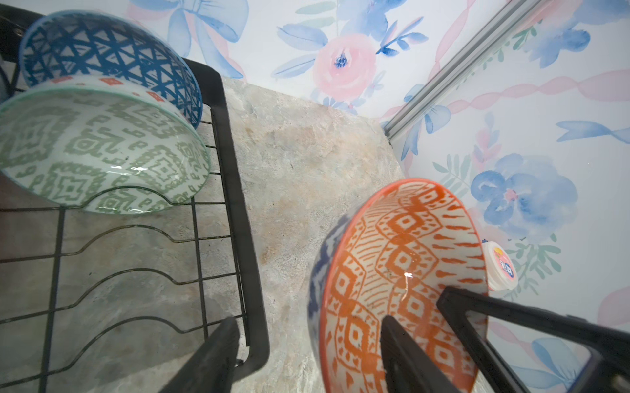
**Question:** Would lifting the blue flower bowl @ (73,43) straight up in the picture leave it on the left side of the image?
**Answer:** Yes.

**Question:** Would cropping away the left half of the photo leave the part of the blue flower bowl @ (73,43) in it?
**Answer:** No.

